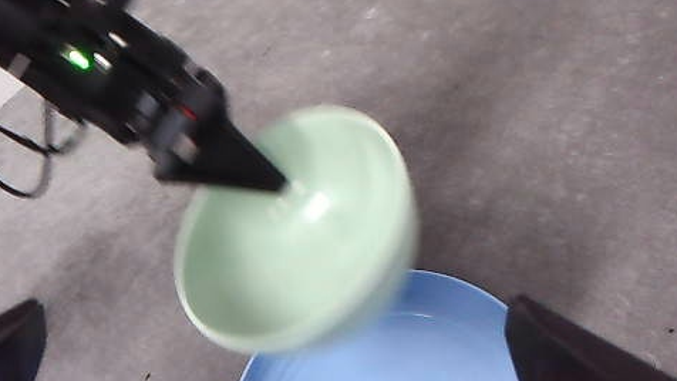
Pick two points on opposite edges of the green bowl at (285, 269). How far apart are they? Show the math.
Actual span ≈ 14.2 cm
Opposite edges: (178, 292), (407, 177)
Span in pixels = √((407 - 178)² + (292 - 177)²) = 256 px
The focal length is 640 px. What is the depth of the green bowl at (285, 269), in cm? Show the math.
Distance = focal length · actual span / span in pixels = 640 · 14.2 / 256 = 35.5 cm
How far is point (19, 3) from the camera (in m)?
0.309
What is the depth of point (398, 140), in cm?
54.5
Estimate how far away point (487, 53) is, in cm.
57.7
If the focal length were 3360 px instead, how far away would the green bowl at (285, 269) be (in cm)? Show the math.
Distance = focal length · actual span / span in pixels = 3360 · 14.2 / 256 = 186.4 cm
